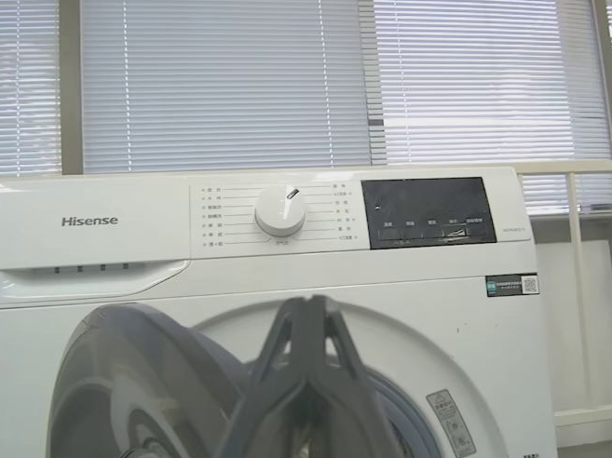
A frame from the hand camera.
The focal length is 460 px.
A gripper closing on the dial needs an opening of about 5.4cm.
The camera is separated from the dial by 47.9cm.
